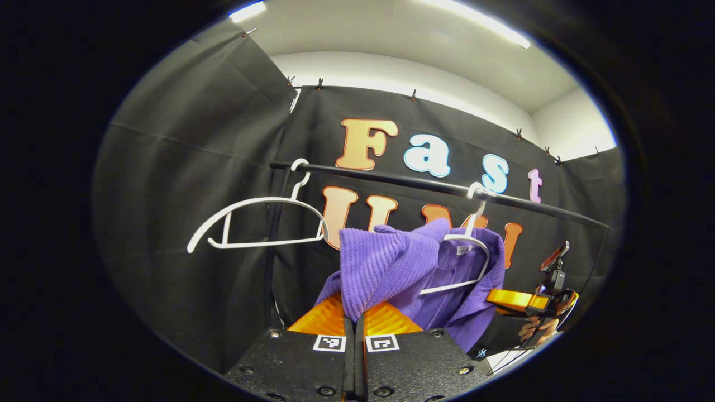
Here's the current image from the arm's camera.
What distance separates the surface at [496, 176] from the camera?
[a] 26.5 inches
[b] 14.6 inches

[a] 26.5 inches

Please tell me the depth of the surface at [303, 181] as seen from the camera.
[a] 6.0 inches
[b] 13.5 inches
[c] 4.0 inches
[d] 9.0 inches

[b] 13.5 inches

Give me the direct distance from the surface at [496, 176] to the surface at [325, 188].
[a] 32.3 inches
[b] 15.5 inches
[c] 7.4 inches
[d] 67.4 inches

[a] 32.3 inches

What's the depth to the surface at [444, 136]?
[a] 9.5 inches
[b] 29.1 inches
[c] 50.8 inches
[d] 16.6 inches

[b] 29.1 inches

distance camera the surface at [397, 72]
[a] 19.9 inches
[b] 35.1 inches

[b] 35.1 inches

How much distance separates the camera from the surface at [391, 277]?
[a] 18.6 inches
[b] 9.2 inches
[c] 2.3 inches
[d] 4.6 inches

[d] 4.6 inches

